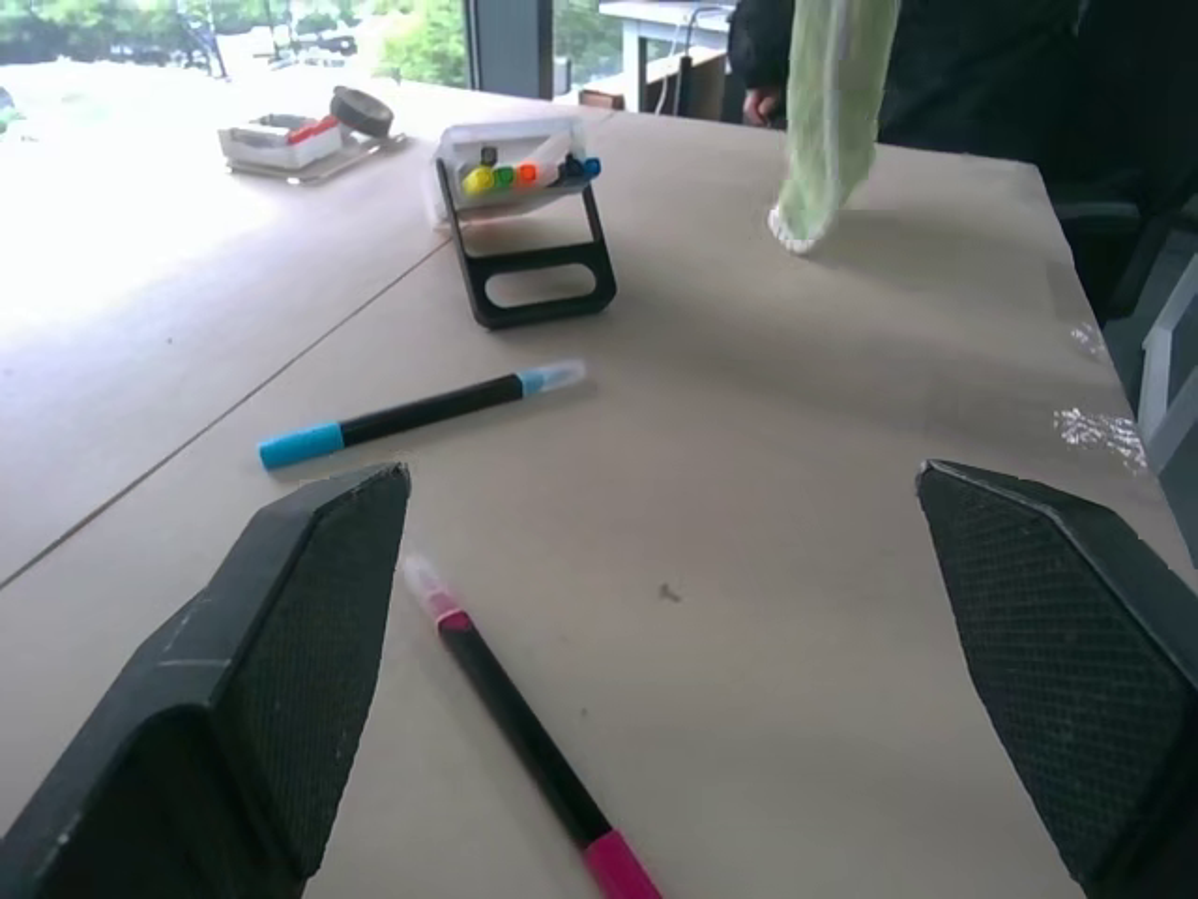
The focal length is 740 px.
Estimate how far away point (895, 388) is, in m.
0.343
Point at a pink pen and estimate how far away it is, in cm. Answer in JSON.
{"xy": [618, 871], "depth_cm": 17.0}
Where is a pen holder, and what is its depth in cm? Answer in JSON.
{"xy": [592, 257], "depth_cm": 38.0}
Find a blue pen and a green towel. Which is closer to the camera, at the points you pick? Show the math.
Blue pen: pixel (313, 441), depth ≈ 28.7 cm
Green towel: pixel (843, 38), depth ≈ 37.0 cm
Depths: 28.7 < 37.0
Answer: blue pen
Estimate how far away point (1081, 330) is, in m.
0.399
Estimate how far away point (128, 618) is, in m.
0.226
